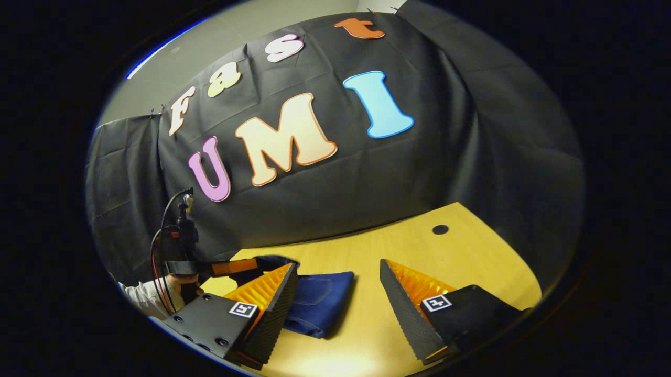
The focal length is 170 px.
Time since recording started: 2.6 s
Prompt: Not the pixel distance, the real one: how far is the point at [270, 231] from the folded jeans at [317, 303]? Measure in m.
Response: 0.463 m

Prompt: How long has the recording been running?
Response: It has been running for 2.6 seconds.

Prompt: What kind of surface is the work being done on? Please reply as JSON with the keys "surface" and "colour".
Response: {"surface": "wooden table", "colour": "light yellow"}

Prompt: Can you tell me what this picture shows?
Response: A fisheye view shows an open gripper over a light wooden table with folded dark blue fabric on it, in front of a black cloth backdrop decorated with colourful letters.

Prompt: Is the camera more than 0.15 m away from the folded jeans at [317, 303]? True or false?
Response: True

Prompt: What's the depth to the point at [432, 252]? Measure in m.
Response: 0.379 m

